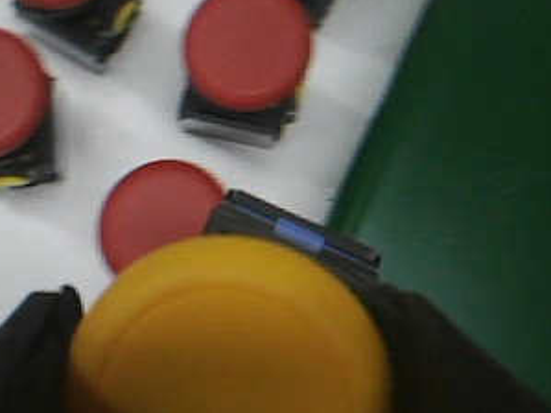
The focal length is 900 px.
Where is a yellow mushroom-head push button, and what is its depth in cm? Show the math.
Location: (231, 393)
Edge pixels: (67, 407), (389, 407)
Size in the image = 389 - 67 = 322 px
Actual size: about 3.8 cm
Distance from the camera = focal length * actual size / size in the image = 900 * 3.8 / 322 = 10.6 cm
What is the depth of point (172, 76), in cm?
33.4
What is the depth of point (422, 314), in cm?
11.2
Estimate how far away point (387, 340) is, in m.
0.115
